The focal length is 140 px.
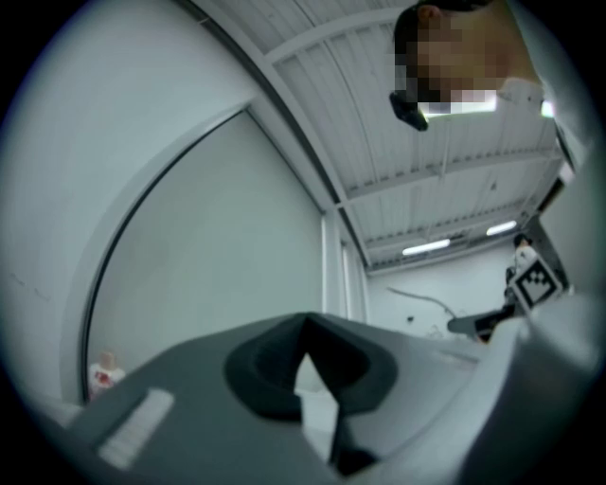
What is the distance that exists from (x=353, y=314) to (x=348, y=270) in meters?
0.739

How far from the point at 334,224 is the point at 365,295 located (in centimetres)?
214.7

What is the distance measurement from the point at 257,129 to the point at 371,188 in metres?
1.610

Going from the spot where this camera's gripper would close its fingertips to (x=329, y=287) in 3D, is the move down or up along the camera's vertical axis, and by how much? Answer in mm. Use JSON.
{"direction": "down", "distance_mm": 416}

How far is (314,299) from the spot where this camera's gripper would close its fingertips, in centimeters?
117.3

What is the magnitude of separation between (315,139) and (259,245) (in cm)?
120.7

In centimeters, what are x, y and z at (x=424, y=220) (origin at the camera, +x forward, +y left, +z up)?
(239.7, -250.0, 45.2)

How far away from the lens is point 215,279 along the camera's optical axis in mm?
494

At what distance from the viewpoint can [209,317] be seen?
42.8 centimetres

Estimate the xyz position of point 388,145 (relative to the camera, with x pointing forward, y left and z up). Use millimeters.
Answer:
(1358, -1020, 1156)

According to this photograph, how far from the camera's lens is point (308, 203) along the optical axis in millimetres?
1583

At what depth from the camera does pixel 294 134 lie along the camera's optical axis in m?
1.189

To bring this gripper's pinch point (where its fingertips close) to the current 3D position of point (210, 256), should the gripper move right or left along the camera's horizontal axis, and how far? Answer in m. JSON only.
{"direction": "left", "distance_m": 0.369}

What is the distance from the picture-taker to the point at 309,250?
1319 mm

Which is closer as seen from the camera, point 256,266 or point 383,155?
point 256,266

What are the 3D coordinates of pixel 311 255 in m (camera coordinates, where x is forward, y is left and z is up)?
(1.342, -0.084, -0.125)

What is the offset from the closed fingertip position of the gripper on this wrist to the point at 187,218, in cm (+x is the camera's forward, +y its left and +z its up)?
(33.5, 43.8, 14.3)

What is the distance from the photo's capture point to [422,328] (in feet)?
9.453

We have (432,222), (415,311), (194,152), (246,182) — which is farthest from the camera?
(415,311)

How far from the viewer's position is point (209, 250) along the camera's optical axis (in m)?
0.502

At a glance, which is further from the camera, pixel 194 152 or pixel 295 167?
pixel 295 167

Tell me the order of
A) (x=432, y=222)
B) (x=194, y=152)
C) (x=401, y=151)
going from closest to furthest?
(x=194, y=152) → (x=401, y=151) → (x=432, y=222)

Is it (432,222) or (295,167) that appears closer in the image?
(295,167)

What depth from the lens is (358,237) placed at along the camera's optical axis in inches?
106.68

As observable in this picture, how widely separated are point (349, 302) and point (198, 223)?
7.469ft

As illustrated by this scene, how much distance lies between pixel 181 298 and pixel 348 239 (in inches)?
101.36

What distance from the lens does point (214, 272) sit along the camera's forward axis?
19.63 inches
